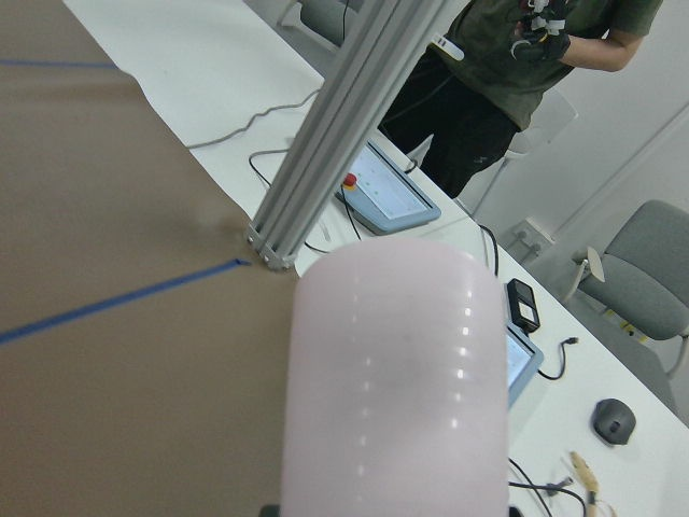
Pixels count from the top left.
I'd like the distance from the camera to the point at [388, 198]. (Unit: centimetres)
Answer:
about 101.3 cm
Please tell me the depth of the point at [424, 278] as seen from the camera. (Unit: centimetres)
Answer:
about 14.5 cm
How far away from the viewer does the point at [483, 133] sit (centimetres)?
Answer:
about 140.8 cm
